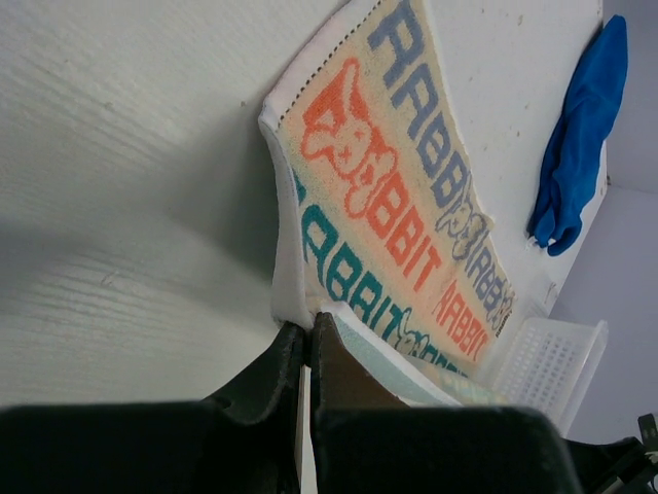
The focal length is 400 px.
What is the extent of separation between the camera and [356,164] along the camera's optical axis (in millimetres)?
237

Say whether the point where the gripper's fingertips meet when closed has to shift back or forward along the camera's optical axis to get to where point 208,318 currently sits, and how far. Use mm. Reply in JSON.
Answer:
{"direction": "forward", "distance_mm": 50}

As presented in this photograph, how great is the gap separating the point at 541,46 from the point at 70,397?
45.1 cm

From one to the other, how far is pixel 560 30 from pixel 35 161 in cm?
46.4

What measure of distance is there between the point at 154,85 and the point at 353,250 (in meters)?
0.153

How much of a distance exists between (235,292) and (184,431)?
7.02 inches

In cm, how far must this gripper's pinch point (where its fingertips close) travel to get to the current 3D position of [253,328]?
8.6

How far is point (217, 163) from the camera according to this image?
0.575 ft

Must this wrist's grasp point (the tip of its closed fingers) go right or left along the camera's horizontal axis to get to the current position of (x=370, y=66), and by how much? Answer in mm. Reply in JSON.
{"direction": "right", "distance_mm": 27}

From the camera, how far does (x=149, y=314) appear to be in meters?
0.175

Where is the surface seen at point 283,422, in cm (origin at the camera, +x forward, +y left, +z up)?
(5.6, 0.7, -2.4)

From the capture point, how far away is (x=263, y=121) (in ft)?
0.586

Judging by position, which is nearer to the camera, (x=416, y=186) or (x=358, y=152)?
(x=358, y=152)

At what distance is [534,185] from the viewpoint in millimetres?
487

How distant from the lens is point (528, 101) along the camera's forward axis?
0.397 m

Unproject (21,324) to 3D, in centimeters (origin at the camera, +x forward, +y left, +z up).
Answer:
(14.0, 11.1, -2.6)

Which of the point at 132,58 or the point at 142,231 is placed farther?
the point at 142,231

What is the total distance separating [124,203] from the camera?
152mm

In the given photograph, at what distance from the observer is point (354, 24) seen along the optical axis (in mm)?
203

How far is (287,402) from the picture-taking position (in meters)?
0.070

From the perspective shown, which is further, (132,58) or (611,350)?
(611,350)

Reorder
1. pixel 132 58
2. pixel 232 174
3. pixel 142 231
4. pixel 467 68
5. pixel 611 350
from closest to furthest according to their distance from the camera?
pixel 132 58 → pixel 142 231 → pixel 232 174 → pixel 467 68 → pixel 611 350

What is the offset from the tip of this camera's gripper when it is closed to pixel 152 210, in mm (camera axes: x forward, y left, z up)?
(13, 66, 41)

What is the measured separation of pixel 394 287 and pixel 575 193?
0.319 m

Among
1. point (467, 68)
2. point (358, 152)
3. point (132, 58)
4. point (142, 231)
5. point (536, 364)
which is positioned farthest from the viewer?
point (536, 364)

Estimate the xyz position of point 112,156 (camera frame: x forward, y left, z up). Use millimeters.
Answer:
(145, 81, 34)

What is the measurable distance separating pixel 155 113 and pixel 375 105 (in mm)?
128
